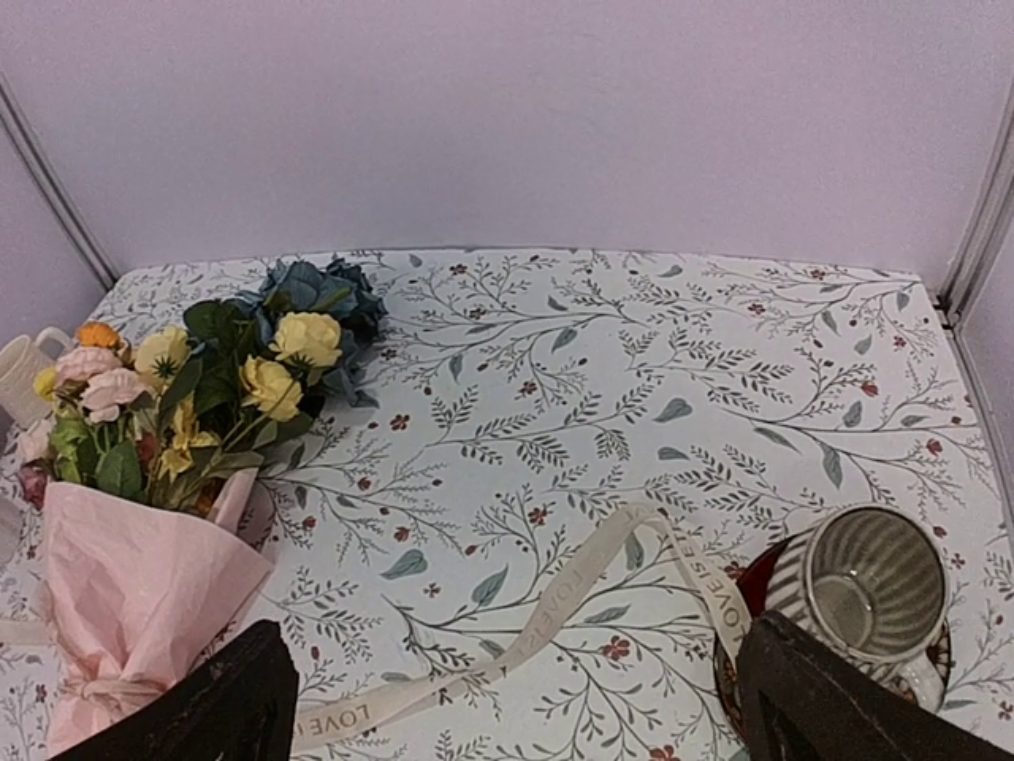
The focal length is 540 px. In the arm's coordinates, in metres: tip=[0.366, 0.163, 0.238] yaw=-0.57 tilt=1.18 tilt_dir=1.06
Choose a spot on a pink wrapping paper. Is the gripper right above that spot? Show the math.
Pink wrapping paper: pixel (146, 582)
Going straight down, the gripper lands at: (576, 732)
Offset right in the picture: about -0.271 m
Offset up in the picture: about 0.069 m
Picture right, in the arm's axes = (cos(yaw), sin(yaw)) = (cos(-0.57), sin(-0.57)) = (0.842, -0.540)
Picture up, in the arm's axes = (-sin(yaw), cos(yaw)) = (0.540, 0.842)
Move = offset right * picture right + offset up * picture up = -0.271 * (0.842, -0.540) + 0.069 * (0.540, 0.842) = (-0.191, 0.204) m
Goal = tip + move = (0.366, 0.163) + (-0.191, 0.204) = (0.175, 0.367) m
Length of the move = sqrt((-0.191)^2 + 0.204^2) = 0.279 m
Lined up (within 0.02 m)? 0.279 >= 0.02, so no
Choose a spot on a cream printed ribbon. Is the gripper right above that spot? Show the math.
Cream printed ribbon: pixel (333, 722)
Going straight down, the gripper lands at: (576, 732)
Offset right in the picture: about -0.152 m
Offset up in the picture: about 0.004 m
Picture right, in the arm's axes = (cos(yaw), sin(yaw)) = (cos(-0.57), sin(-0.57)) = (0.842, -0.540)
Picture up, in the arm's axes = (-sin(yaw), cos(yaw)) = (0.540, 0.842)
Move = offset right * picture right + offset up * picture up = -0.152 * (0.842, -0.540) + 0.004 * (0.540, 0.842) = (-0.126, 0.085) m
Goal = tip + move = (0.366, 0.163) + (-0.126, 0.085) = (0.240, 0.248) m
Length of the move = sqrt((-0.126)^2 + 0.085^2) = 0.152 m
Lined up (within 0.02 m)? 0.152 >= 0.02, so no
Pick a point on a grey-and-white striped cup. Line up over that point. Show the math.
Grey-and-white striped cup: pixel (861, 579)
Going straight down, the gripper lands at: (576, 732)
Offset right in the picture: about 0.186 m
Offset up in the picture: about 0.061 m
Picture right, in the arm's axes = (cos(yaw), sin(yaw)) = (cos(-0.57), sin(-0.57)) = (0.842, -0.540)
Picture up, in the arm's axes = (-sin(yaw), cos(yaw)) = (0.540, 0.842)
Move = offset right * picture right + offset up * picture up = 0.186 * (0.842, -0.540) + 0.061 * (0.540, 0.842) = (0.190, -0.049) m
Goal = tip + move = (0.366, 0.163) + (0.190, -0.049) = (0.556, 0.114) m
Length of the move = sqrt(0.190^2 + (-0.049)^2) = 0.196 m
Lined up to begin with (within 0.02 m)? 0.196 >= 0.02, so no
